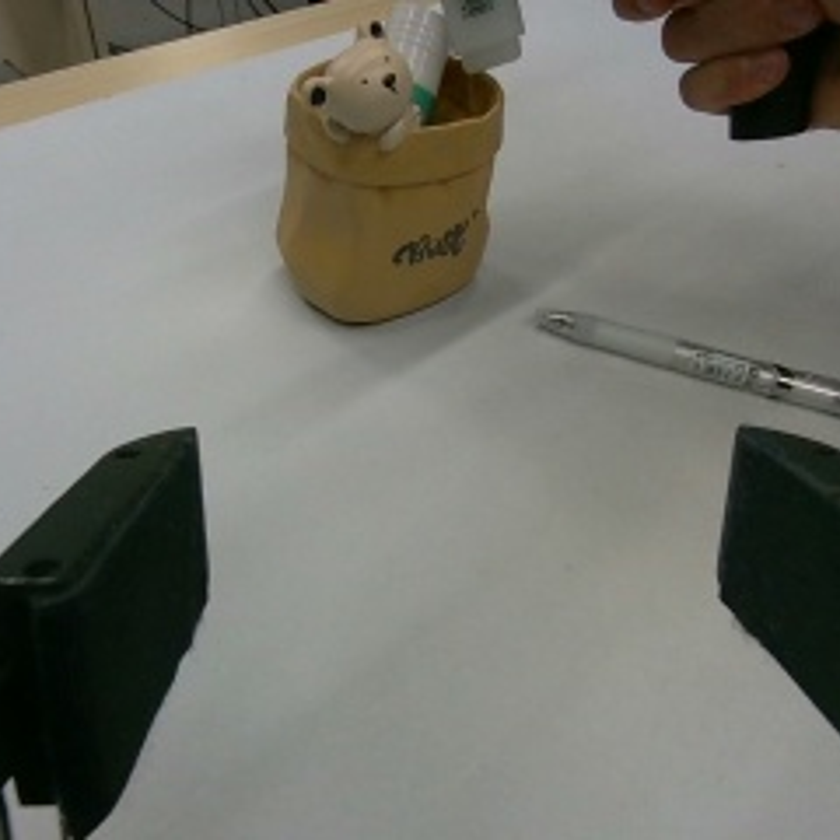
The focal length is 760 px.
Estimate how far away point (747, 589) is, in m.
0.095
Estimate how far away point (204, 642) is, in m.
0.203
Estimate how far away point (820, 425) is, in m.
0.275
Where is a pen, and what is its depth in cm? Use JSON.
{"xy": [817, 393], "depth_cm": 27.5}
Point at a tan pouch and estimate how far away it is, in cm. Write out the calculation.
Location: (383, 218)
Endpoints: (284, 182), (483, 197)
Size in pixels = √((483 − 284)² + (197 − 182)²) = 200 px
True size ≈ 7.2 cm
Depth = focal length × true size ÷ size in pixels = 760 × 7.2 ÷ 200 = 27.4 cm
